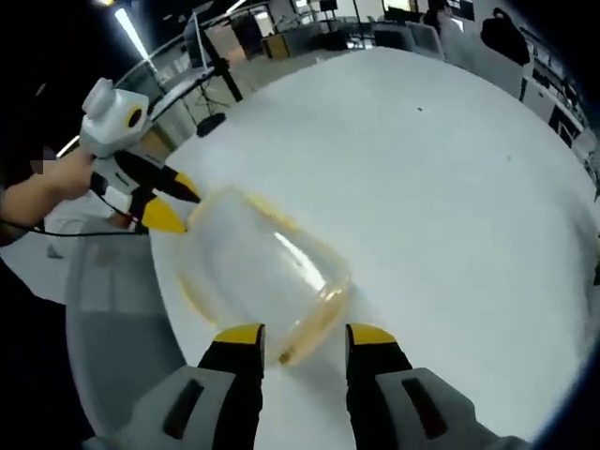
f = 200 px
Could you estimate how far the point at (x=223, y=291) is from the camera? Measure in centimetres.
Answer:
Looks like 23.3 cm.
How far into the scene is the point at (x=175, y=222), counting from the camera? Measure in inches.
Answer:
Somewhere near 6.6 in.
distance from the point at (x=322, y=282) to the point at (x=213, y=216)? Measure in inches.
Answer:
Somewhere around 8.0 in.
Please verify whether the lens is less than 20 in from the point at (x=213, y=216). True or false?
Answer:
True.
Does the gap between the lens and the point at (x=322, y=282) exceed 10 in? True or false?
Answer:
False.
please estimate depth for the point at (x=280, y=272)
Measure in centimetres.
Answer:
Roughly 22.3 cm from the viewpoint.
